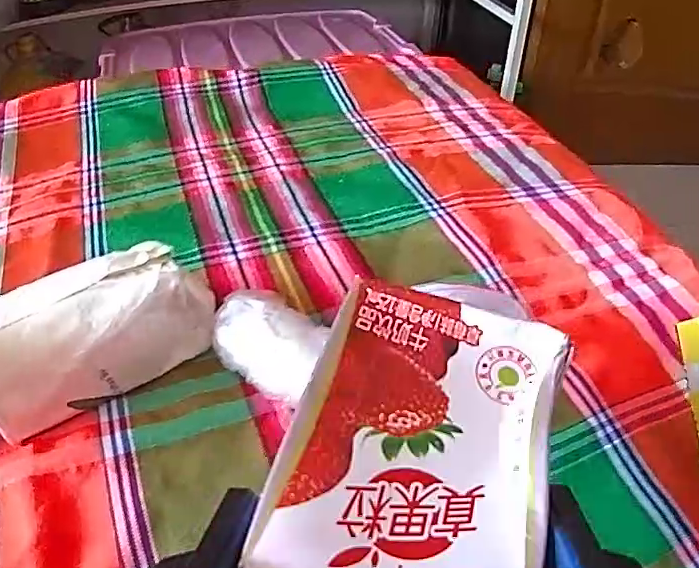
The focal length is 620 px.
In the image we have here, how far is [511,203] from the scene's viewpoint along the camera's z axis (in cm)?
30.5

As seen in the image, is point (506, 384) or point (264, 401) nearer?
point (506, 384)

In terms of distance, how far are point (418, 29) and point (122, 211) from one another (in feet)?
4.043

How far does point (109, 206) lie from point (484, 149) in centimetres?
21.0

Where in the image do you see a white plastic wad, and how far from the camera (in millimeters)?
[264,339], 194 millimeters

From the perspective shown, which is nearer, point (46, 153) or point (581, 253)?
point (581, 253)

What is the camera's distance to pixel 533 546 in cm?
9.2

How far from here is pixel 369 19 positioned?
3.714ft

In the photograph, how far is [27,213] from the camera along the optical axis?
0.284 m

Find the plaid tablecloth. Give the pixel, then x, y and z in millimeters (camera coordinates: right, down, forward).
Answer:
(4, 554), at (-108, 80, 154)

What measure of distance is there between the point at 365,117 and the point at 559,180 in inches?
4.86

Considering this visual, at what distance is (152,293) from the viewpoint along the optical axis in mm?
193

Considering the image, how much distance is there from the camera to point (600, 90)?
125.8 centimetres

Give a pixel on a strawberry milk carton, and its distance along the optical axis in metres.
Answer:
[414, 469], 0.104 metres

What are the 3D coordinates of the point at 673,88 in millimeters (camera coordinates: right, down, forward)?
(770, -492, 1291)

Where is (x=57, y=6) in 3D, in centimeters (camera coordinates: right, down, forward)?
(-55.7, -53.4, 99.0)

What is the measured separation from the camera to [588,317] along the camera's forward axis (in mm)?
243

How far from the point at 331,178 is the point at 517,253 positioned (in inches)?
4.12

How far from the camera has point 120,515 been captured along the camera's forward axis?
0.170 metres

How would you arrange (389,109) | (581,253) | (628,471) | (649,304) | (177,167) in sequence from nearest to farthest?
1. (628,471)
2. (649,304)
3. (581,253)
4. (177,167)
5. (389,109)

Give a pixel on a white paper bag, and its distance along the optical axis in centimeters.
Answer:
[84, 339], 18.5 centimeters
